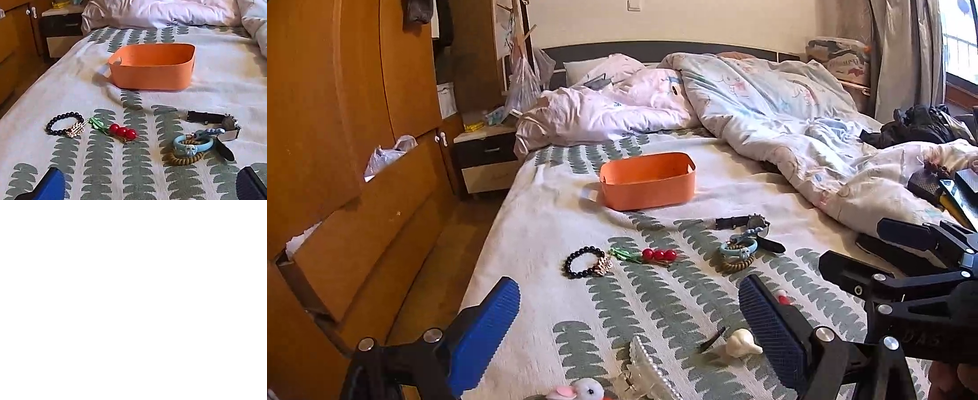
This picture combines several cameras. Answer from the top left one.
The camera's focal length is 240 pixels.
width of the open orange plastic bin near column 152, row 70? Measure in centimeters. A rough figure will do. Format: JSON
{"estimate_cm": 19}
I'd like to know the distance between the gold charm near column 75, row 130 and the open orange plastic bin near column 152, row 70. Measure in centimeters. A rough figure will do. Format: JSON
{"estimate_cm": 20}
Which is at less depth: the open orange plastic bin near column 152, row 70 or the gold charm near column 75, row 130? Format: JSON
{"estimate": "gold charm"}
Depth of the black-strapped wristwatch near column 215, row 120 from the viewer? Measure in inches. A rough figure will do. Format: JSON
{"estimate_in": 17}
